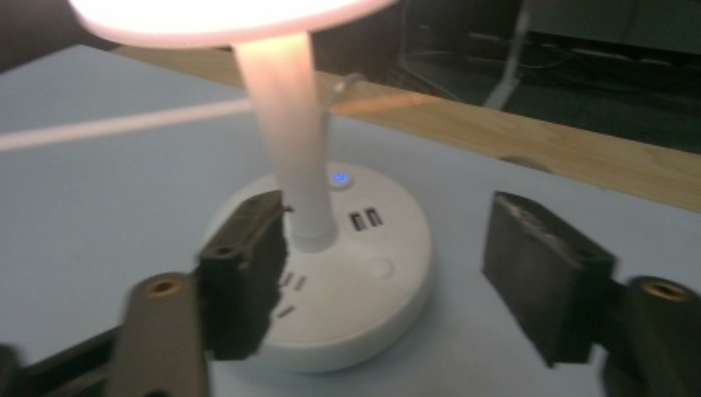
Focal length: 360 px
**Question:** The blue light at <339, 177> and the stem at <290, 124>: which one is nearer to the camera?
**Answer:** the stem

**Question:** Could you check if the point at <233, 33> is closer to the camera than 20 centimetres?
**Answer:** yes

**Question:** Depth reading at the point at <209, 252>, in cm?
**Answer:** 7.0 centimetres

**Question:** Which sits closer to the camera, the point at <629, 162> or the point at <432, 66>, in this frame?
**Answer:** the point at <629, 162>

**Question:** Report the depth value at the point at <412, 71>. Give it in cm.
**Answer:** 158.2 centimetres

